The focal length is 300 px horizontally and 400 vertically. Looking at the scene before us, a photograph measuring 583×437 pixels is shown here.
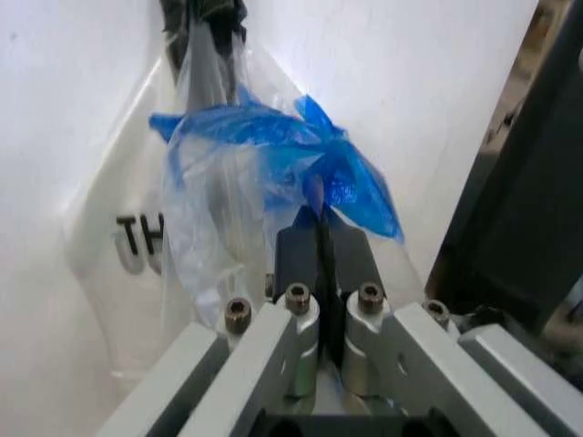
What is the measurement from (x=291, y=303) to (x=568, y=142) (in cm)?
66.3

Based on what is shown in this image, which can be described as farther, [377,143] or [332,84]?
[377,143]

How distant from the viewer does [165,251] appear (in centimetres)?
26.7

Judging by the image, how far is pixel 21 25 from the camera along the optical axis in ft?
0.634

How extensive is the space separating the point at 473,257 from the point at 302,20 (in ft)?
2.037

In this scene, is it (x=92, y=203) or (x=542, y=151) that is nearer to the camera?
(x=92, y=203)

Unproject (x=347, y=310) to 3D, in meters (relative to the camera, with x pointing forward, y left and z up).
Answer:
(0.088, -0.017, -0.020)

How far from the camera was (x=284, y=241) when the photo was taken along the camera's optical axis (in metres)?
0.116

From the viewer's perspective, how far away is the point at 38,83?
20.9 cm

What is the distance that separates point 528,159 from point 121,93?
0.681 m

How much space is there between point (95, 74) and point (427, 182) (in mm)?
493

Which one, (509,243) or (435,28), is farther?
(509,243)

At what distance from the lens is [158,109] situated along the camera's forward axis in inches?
9.28

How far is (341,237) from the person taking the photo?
0.115 meters

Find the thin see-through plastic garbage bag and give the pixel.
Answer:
(222, 196)

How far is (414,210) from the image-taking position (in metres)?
0.540

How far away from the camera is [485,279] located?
68.0cm

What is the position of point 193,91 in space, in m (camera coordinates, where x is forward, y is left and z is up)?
(0.222, 0.073, 0.073)
